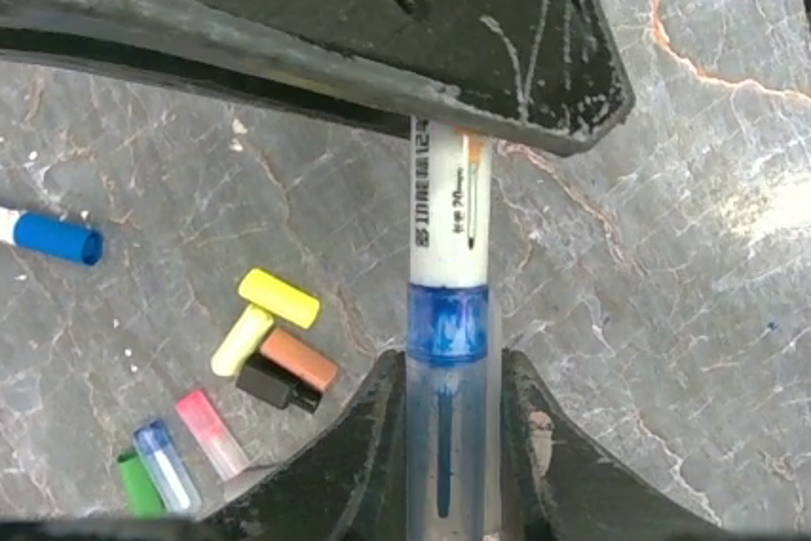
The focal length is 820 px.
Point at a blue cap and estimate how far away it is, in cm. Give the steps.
Position in the image: (42, 234)
Edge pixels: (14, 226), (102, 250)
Apparent size = √((102 − 14)² + (250 − 226)²) = 91 px
Physical size ≈ 3.5 cm
Depth = focal length × physical size ÷ apparent size = 820 × 3.5 ÷ 91 = 31.5 cm
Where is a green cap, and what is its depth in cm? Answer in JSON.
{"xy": [132, 471], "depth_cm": 35.2}
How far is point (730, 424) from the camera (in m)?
0.314
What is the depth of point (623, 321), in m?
0.311
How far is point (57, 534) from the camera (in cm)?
3.5
